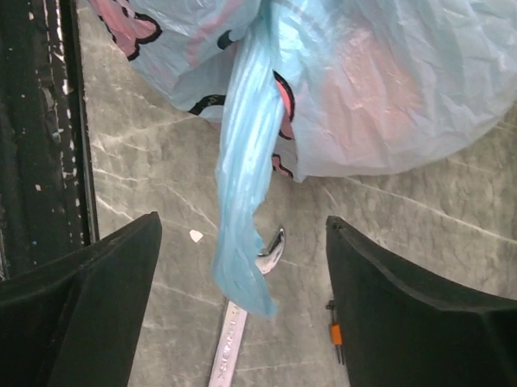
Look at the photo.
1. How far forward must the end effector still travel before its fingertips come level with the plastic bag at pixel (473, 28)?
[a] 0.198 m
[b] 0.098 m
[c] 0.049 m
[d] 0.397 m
c
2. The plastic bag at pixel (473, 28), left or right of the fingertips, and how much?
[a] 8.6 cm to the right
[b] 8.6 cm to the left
a
